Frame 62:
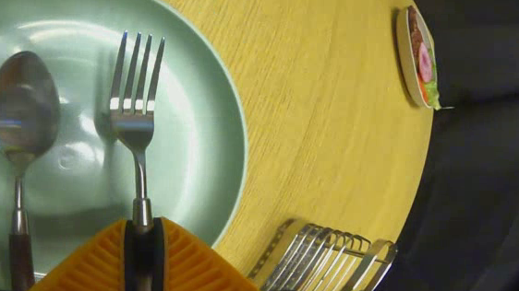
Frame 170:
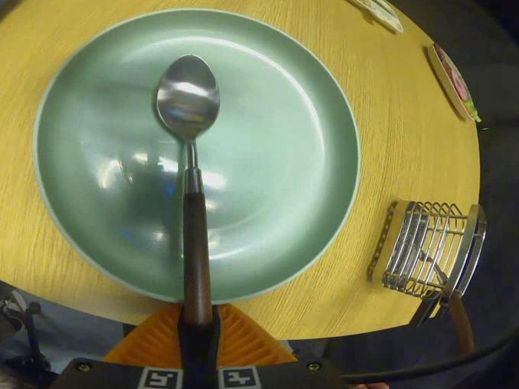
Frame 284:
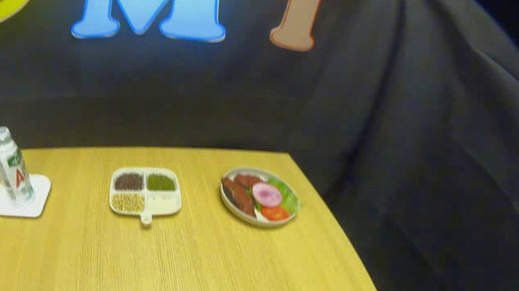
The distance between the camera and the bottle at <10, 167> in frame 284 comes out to 31 cm.
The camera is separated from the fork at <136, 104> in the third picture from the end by 14 cm.
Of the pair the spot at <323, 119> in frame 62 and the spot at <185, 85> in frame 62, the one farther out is the spot at <323, 119> in frame 62.
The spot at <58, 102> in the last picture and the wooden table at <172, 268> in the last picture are 51 cm apart.
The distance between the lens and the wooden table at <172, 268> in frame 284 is 40 cm.
